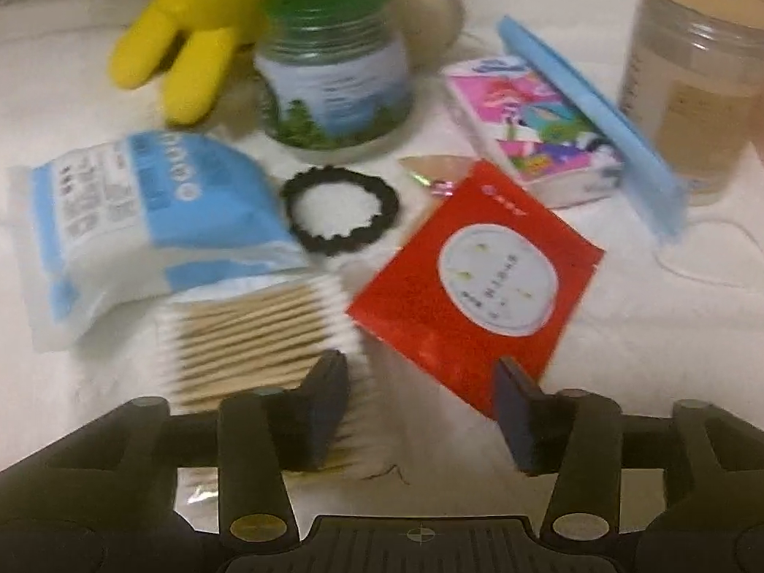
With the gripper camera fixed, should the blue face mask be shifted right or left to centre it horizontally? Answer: Left.
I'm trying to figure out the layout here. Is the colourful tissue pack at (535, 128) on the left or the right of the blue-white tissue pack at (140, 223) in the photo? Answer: Right.
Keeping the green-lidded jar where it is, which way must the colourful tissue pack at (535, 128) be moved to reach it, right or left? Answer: Left.
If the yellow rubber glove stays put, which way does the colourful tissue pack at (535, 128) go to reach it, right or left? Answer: Left.
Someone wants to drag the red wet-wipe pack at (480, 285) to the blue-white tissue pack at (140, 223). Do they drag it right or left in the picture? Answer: Left.
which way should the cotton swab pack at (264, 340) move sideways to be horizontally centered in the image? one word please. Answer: Right.
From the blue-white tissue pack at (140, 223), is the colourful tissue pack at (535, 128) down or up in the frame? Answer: Up.
